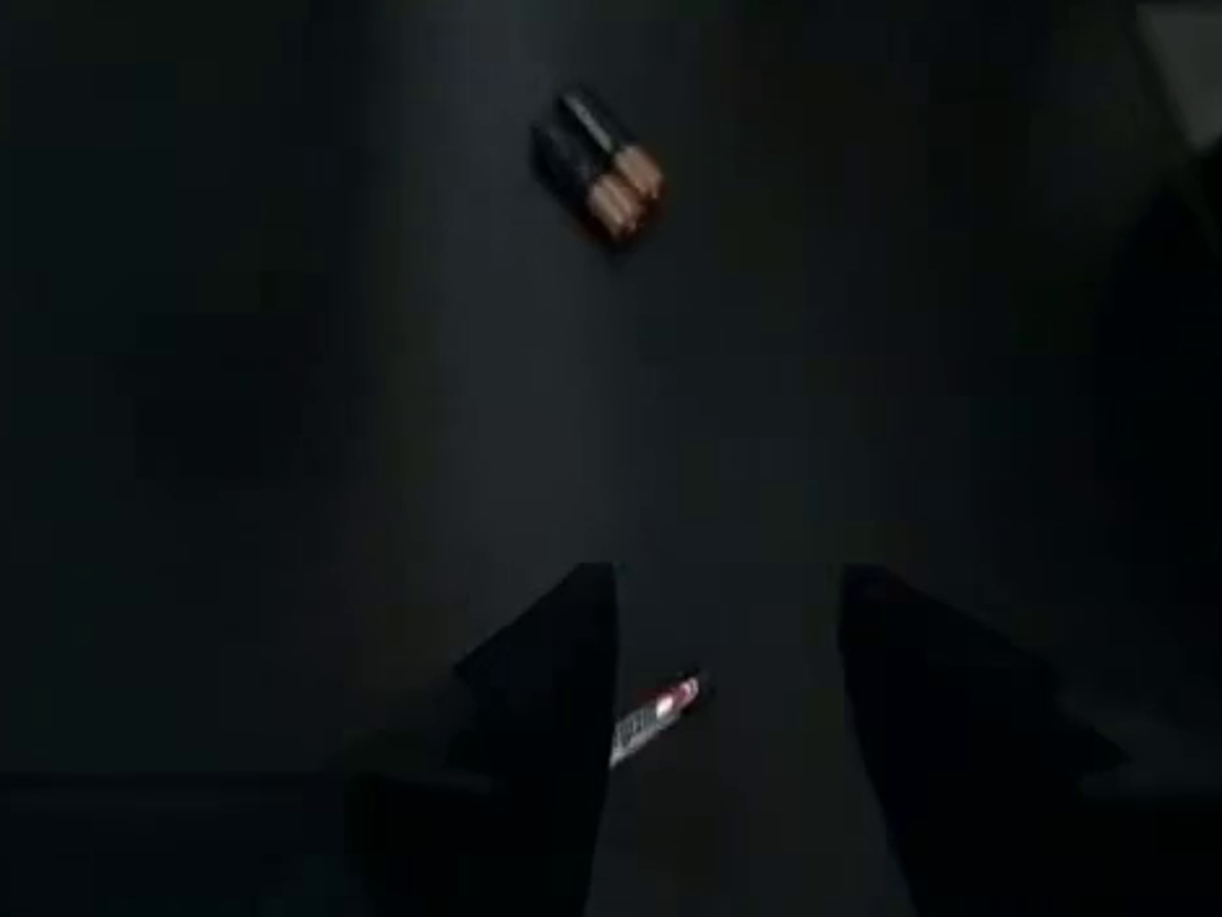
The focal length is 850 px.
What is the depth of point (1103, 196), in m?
0.326
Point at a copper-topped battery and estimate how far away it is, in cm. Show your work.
Position in the image: (603, 131)
Opposite edges: (567, 89), (661, 194)
Apparent size = sqrt((661 - 567)**2 + (194 - 89)**2) = 141 px
Actual size ~ 4.8 cm
Depth = focal length * actual size / apparent size = 850 * 4.8 / 141 = 28.9 cm
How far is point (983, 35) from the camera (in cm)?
34.5
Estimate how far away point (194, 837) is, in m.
0.035
